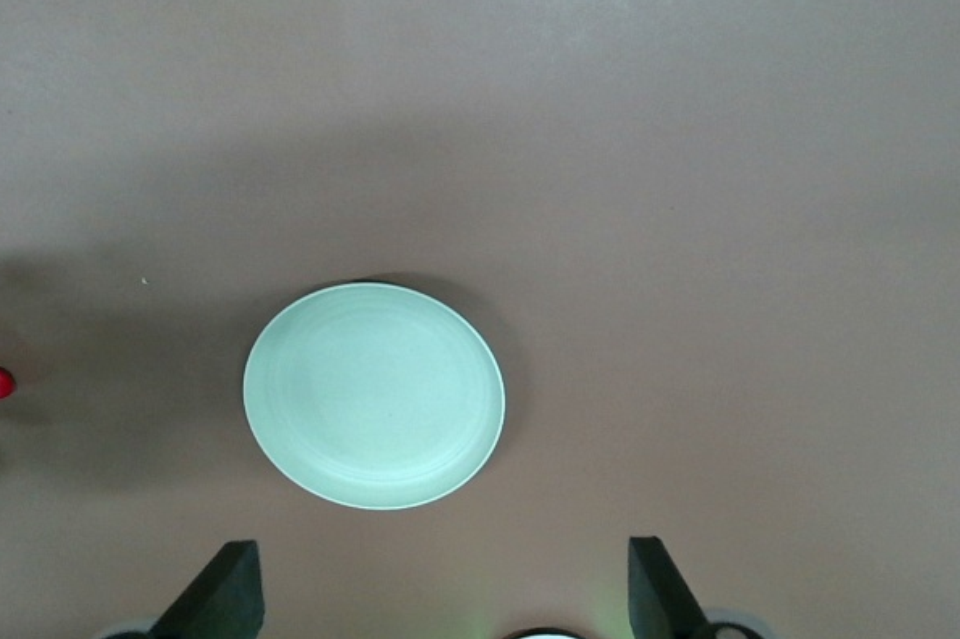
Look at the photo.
The horizontal offset in the image from the tool tip to the green plate at x=375, y=397 is eighty-four millimetres to the left.
Looking down the gripper's axis, the fingertips are behind the green plate at x=375, y=397 by three hundred eighty-nine millimetres.
